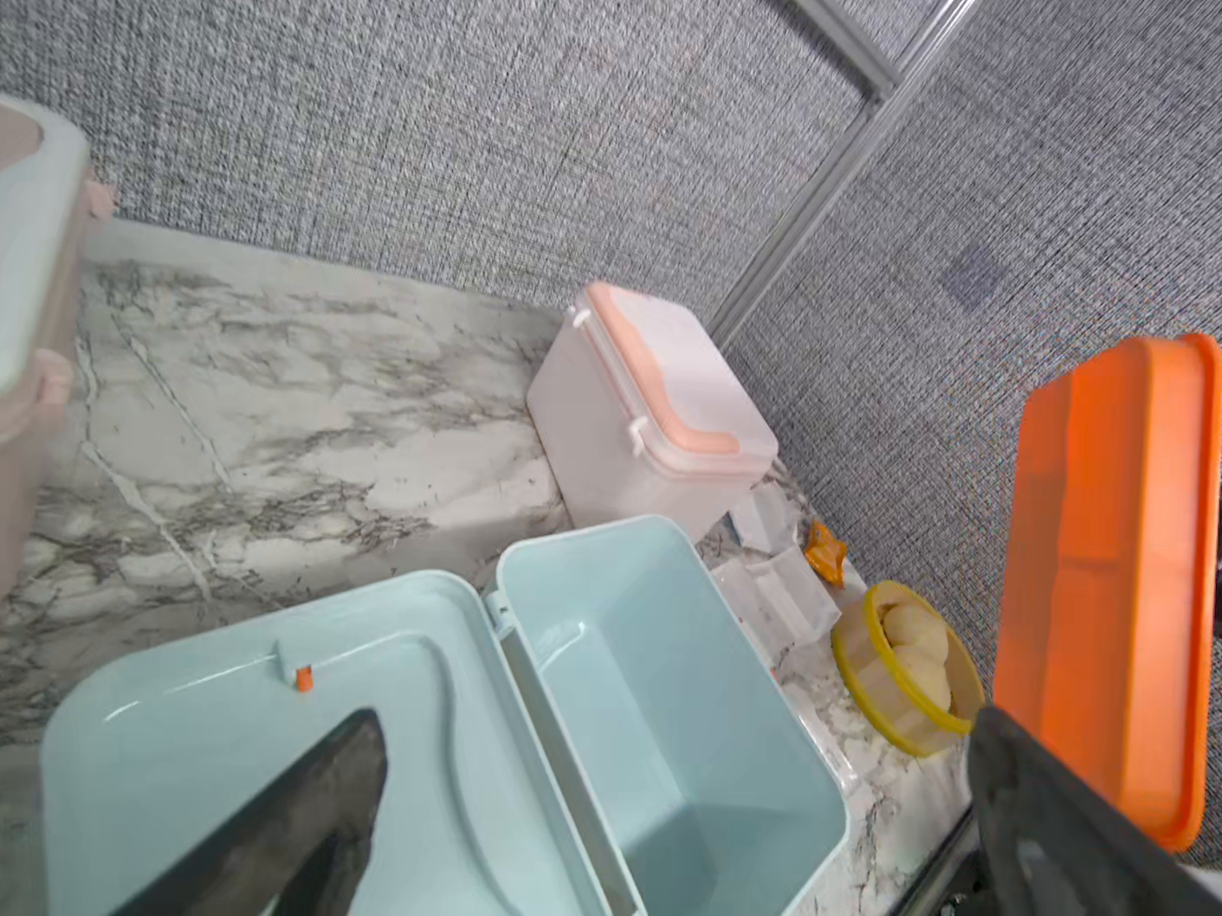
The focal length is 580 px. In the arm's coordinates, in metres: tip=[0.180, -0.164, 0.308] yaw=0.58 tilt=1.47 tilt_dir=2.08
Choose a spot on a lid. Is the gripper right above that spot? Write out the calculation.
Lid: at (694, 398)
Going straight down, the gripper lands: below the image
Error right in the image ≈ 0.123 m
Error up in the image ≈ 0.364 m
Image right, in the arm's axes = (cos(yaw), sin(yaw)) = (cos(0.58), sin(0.58)) = (0.836, 0.548)
Image up, in the arm's axes = (-sin(yaw), cos(yaw)) = (-0.548, 0.836)
Move = error right · image right + error up · image up = 0.123 · (0.836, 0.548) + 0.364 · (-0.548, 0.836) = (-0.097, 0.372) m
Goal = tip + move = (0.180, -0.164) + (-0.097, 0.372) = (0.083, 0.208) m
Distance to move = √((-0.097)² + 0.372²) = 0.384 m
Lined up (within 0.02 m)? 0.384 ≥ 0.02, so no
